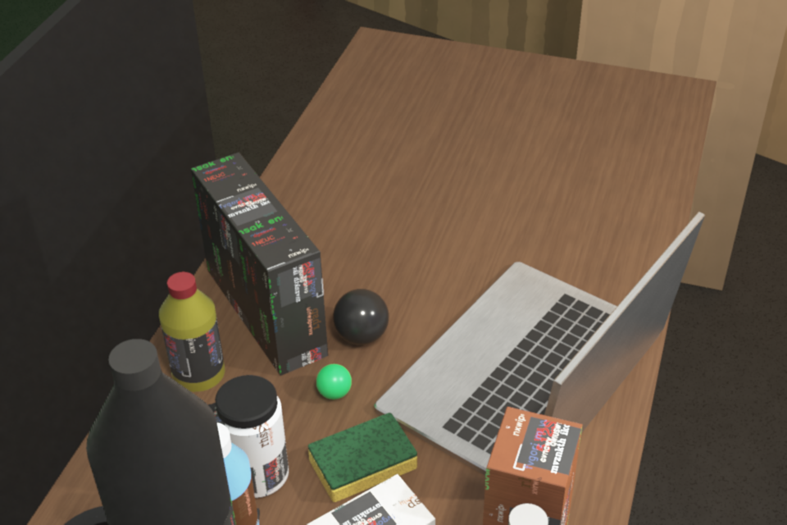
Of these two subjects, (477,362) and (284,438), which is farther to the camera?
(477,362)

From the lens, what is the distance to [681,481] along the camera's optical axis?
235.6cm

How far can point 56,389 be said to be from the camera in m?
1.804

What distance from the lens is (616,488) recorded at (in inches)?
46.79

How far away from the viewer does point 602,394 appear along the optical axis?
122.9 cm

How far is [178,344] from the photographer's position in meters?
1.249

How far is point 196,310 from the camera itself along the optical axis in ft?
4.045

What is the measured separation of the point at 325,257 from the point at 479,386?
0.991 feet

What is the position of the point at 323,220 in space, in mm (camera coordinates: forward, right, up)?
(1526, -95, 57)

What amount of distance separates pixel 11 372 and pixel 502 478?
0.975 meters

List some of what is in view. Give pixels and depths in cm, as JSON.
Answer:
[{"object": "jar", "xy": [255, 428], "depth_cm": 111.5}, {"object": "bottle", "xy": [191, 335], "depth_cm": 123.8}]

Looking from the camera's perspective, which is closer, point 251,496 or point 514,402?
point 251,496

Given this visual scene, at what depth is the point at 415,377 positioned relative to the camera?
1.294 m

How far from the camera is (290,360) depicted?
1.307 meters

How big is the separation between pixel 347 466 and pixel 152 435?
48.1cm

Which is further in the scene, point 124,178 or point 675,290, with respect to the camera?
point 124,178

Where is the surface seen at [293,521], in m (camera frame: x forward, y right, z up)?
(1.164, -0.102, -0.266)

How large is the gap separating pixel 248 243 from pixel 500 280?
0.343 metres
